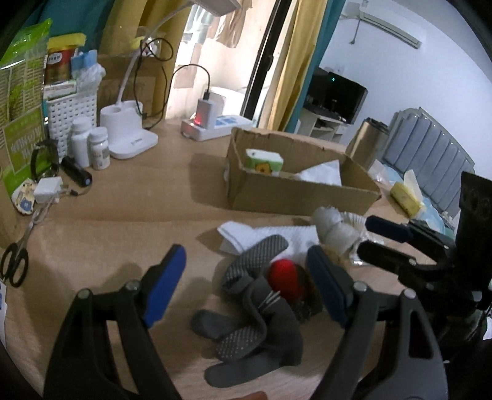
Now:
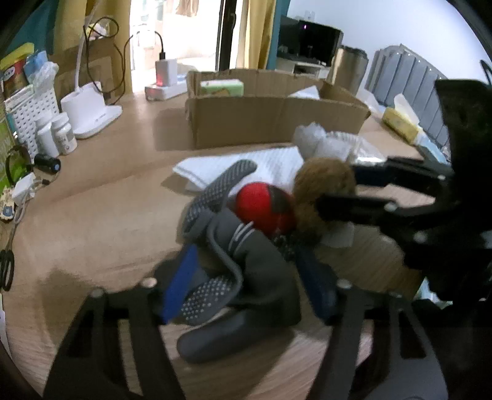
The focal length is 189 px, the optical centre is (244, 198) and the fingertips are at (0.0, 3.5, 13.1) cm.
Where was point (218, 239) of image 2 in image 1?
[253, 300]
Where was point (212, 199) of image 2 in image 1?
[251, 267]
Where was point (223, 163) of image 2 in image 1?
[257, 234]
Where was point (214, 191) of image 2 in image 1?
[254, 260]
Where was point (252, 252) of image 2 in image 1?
[277, 313]
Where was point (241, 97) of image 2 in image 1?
[281, 176]
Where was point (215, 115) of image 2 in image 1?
[256, 188]
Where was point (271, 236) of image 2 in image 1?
[292, 303]
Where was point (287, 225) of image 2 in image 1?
[305, 295]
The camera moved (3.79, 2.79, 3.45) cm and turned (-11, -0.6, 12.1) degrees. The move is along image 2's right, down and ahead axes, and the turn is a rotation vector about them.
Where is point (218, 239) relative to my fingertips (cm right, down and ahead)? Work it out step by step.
Same point in image 1: (253, 300)
Lens distortion: significant, but it mostly cancels in the depth
With the camera's turn undone = (253, 300) rotated by (11, 0.6, -12.1) degrees = (270, 253)
Parallax in x = 270 - 218 = 52 px
Pixels from centre = 270 - 244 = 26 px
Depth = (focal length * move right - pixels from centre * move ahead) / parallax = (189 * 3.79 - 26 * 3.45) / 52 = (716.31 - 89.7) / 52 = 626.61 / 52 = 12.1 cm
Right of the camera = (x - centre x) * depth / focal length = (218 - 244) * 12.1 / 189 = -1.7 cm
Down from the camera = (y - centre y) * depth / focal length = (239 - 198) * 12.1 / 189 = 2.6 cm
From the fingertips = (right, down, depth) - fingertips = (-1.7, 2.6, 12.1) - (0.0, 3.5, 13.1) = (-1.7, -0.9, -1.0) cm
Between the fingers? maybe
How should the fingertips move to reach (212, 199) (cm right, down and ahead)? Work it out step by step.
Same point in image 1: (251, 267)
Lens distortion: small
With the camera's turn undone = (251, 267) rotated by (11, 0.6, -12.1) degrees = (263, 225)
Parallax in x = 263 - 212 = 51 px
Pixels from centre = 263 - 244 = 19 px
Depth = (focal length * move right - pixels from centre * move ahead) / parallax = (189 * 3.79 - 19 * 3.45) / 51 = (716.31 - 65.55) / 51 = 650.76 / 51 = 12.8 cm
Right of the camera = (x - centre x) * depth / focal length = (212 - 244) * 12.8 / 189 = -2.2 cm
Down from the camera = (y - centre y) * depth / focal length = (199 - 198) * 12.8 / 189 = 0.1 cm
From the fingertips = (right, down, depth) - fingertips = (-2.2, 0.1, 12.8) - (0.0, 3.5, 13.1) = (-2.2, -3.4, -0.3) cm
Between the fingers? no
